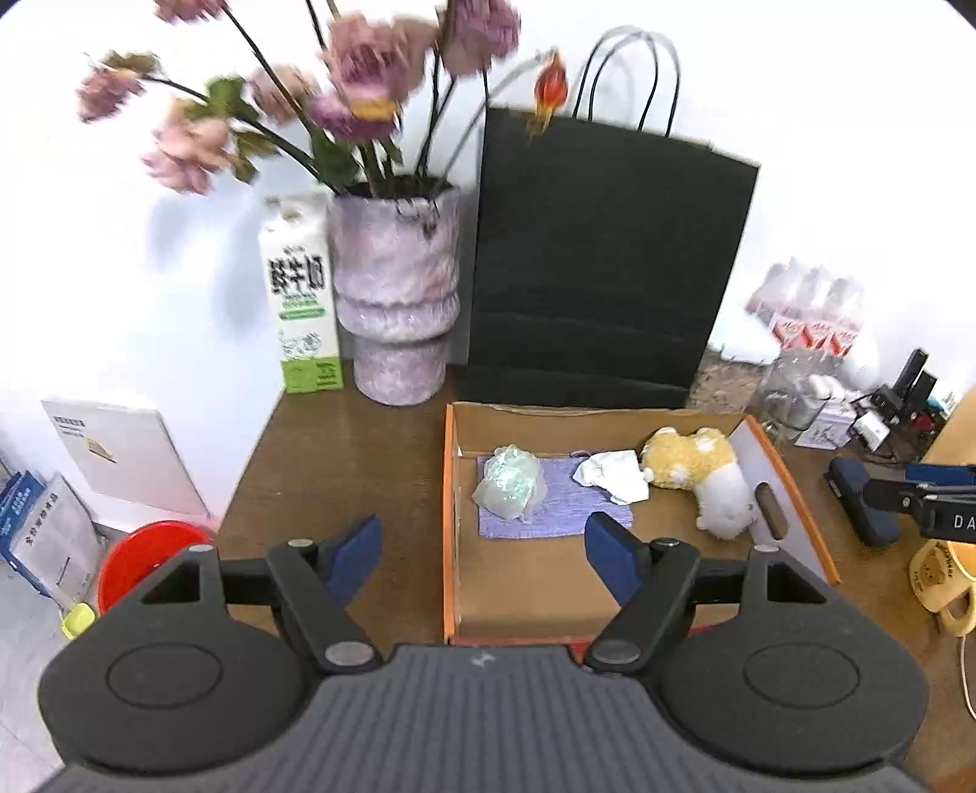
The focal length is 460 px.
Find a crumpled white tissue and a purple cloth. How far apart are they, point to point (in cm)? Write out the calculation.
Crumpled white tissue: at (613, 476), depth: about 40.4 cm
Purple cloth: at (562, 519), depth: about 39.5 cm
Difference in the image plane: about 6.1 cm
Depth difference = 40.4 - 39.5 = 0.9 cm
Straight-line distance = sqrt(difference in the image plane^2 + depth difference^2) = sqrt(6.1^2 + 0.9^2) = 6.2 cm
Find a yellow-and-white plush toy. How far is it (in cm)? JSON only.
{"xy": [701, 470], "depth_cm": 40.4}
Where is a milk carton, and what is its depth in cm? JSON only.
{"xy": [299, 293], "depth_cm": 43.4}
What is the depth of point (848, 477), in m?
0.430
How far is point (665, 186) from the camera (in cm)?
34.5
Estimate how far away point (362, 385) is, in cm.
50.7
